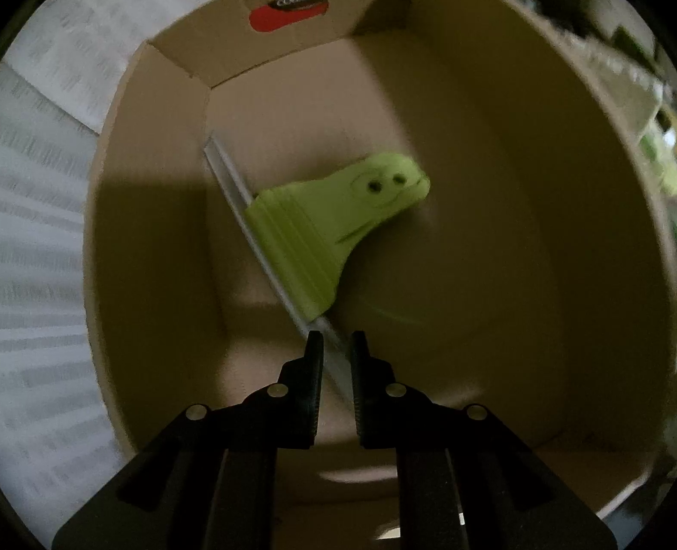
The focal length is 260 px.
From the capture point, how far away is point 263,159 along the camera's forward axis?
16.4 cm

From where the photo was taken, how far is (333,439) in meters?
0.138

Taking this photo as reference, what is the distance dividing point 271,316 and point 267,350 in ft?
0.069

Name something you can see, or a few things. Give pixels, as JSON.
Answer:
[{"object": "cardboard box", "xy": [530, 166]}]

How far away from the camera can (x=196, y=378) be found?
0.418ft

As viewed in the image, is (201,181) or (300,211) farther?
(201,181)

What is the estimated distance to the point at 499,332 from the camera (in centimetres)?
12.8

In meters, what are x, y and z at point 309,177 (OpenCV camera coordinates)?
(-0.018, -0.061, 0.157)

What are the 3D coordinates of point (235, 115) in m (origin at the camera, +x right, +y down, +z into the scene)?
(-0.082, -0.128, 0.174)

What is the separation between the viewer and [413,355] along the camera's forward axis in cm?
13.7

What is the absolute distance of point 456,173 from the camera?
0.141 meters

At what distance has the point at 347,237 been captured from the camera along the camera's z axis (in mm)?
127

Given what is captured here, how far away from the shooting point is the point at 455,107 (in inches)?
5.68

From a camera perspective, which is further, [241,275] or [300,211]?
[241,275]

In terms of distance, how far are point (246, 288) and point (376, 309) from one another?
0.079m

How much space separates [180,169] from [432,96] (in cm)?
18.6

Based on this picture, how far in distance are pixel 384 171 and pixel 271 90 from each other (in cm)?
13.0

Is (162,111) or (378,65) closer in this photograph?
(162,111)
